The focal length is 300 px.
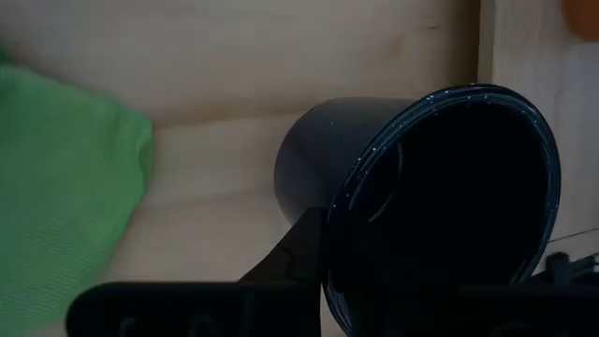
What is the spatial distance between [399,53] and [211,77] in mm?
140

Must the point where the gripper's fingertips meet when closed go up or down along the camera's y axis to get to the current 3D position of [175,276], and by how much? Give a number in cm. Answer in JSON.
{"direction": "down", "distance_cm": 5.4}

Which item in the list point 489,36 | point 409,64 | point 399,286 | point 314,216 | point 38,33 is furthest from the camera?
point 409,64

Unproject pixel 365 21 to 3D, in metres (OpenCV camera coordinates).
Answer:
(0.046, -0.107, 0.217)

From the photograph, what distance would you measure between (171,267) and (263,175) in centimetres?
8.9

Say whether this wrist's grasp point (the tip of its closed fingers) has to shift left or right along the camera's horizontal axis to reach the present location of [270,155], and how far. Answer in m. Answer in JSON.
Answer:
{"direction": "left", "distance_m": 0.032}

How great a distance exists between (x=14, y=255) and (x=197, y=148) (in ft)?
0.359

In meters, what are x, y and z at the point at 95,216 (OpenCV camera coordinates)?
(-0.120, 0.026, 0.175)

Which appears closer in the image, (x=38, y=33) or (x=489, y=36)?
(x=38, y=33)

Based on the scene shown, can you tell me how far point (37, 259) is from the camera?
0.535 ft

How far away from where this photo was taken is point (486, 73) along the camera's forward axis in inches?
8.31

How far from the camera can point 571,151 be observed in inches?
9.62

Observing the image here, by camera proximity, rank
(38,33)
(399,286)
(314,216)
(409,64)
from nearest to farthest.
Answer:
(399,286), (314,216), (38,33), (409,64)

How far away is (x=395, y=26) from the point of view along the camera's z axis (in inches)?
8.83

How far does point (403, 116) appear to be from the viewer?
0.094 m

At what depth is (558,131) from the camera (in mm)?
236

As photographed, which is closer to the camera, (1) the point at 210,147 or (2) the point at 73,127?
(2) the point at 73,127

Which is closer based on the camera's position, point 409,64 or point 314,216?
point 314,216

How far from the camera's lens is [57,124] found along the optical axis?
6.23 inches

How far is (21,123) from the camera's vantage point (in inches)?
5.86

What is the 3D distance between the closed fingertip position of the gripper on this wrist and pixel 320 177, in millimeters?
26

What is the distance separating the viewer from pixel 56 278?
6.68 inches

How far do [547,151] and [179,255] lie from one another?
8.41 inches

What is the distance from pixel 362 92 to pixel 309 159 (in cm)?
10.6

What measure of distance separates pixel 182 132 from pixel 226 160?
1.31 inches

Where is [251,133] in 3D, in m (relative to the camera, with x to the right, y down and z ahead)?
(-0.034, -0.026, 0.207)

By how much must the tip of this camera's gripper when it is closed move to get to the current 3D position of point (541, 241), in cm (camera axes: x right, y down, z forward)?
(9.3, 1.1, 2.0)
